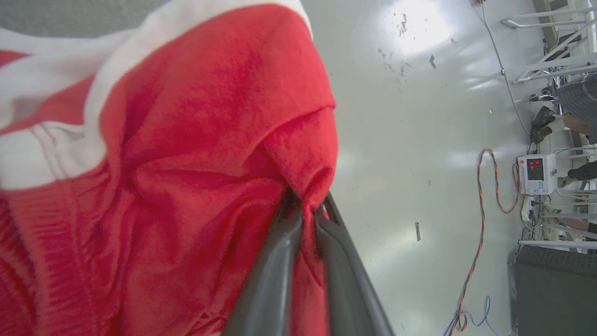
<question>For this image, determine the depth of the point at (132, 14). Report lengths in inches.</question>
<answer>4.9</answer>
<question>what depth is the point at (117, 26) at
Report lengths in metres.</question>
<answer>0.119</answer>
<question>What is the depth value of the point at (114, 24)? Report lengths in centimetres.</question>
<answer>11.8</answer>
